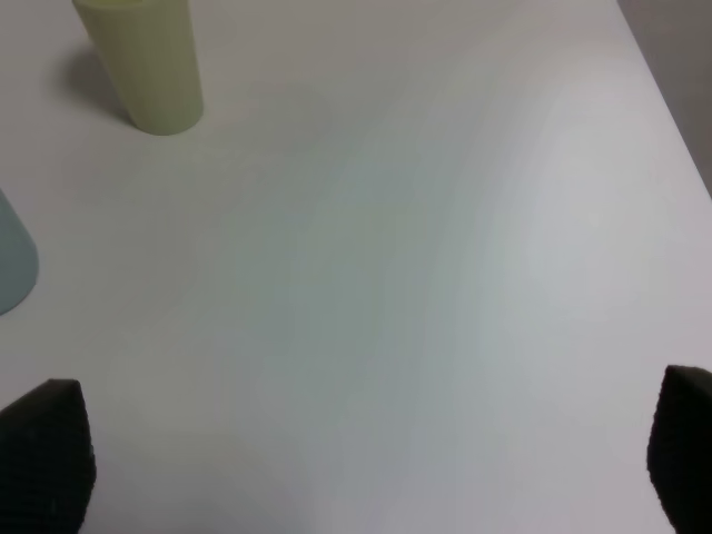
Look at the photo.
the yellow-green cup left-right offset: 12.3 cm to the left
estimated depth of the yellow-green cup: 42.2 cm
